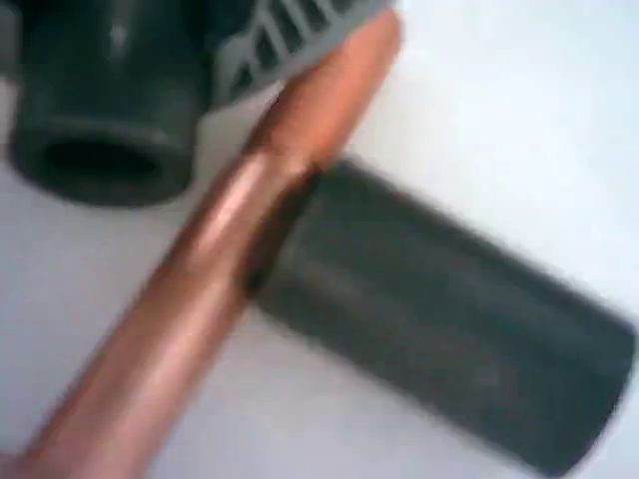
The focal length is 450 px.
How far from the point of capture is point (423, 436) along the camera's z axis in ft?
0.595

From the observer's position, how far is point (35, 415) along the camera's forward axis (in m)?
0.176

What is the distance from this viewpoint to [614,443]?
7.20 inches

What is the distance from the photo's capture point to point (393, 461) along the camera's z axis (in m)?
0.185

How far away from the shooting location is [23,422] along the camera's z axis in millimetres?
176

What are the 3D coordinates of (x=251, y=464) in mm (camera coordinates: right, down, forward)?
(-25, 94, 185)

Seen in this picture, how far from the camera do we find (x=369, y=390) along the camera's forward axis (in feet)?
0.572

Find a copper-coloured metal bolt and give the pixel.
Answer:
[201,259]

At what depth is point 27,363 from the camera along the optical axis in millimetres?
167

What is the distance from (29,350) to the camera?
165 millimetres

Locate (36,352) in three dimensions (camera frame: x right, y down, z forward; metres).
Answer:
(-0.101, 0.044, 0.165)

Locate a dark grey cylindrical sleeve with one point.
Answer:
(439, 340)
